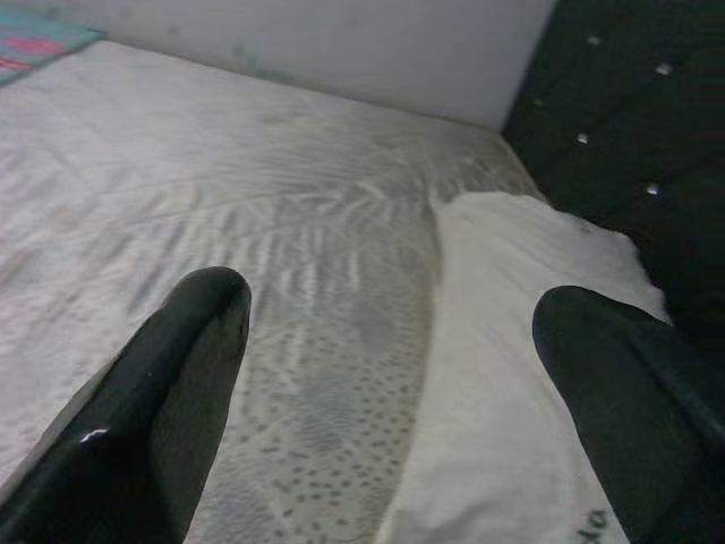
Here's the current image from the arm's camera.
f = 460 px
Q: What's the camera's distance to the spot at (264, 347)? A rough figure will do. Answer in a sentence.
A: Looking through the camera, the spot at (264, 347) is about 22 in away.
Q: In this picture, how far from the camera is the spot at (414, 484)? A rough figure will do. Answer in a sentence.
A: As far as I can tell, the spot at (414, 484) is 16 in from the camera.
Q: I want to know how far the spot at (471, 244) is from the camera. A rough figure will do. Answer in a sentence.
A: The distance from the camera to the spot at (471, 244) is 26 in.
Q: What's the depth to the spot at (354, 251)? A rough figure will do. Answer in a sentence.
A: Seen from the camera, the spot at (354, 251) lies at a depth of 30 in.
